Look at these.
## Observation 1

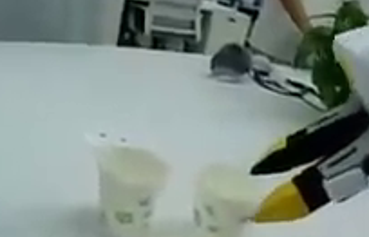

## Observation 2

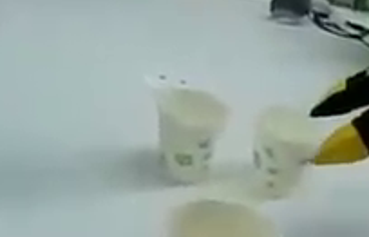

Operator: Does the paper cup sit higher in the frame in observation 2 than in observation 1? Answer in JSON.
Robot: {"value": "yes"}
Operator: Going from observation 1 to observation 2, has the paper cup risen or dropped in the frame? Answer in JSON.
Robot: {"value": "risen"}
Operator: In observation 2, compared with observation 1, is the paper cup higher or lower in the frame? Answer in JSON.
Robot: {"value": "higher"}
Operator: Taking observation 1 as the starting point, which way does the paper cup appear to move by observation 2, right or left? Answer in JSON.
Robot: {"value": "right"}
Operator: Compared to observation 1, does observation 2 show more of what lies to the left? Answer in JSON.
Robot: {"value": "yes"}
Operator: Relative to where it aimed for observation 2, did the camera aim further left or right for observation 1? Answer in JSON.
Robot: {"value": "right"}
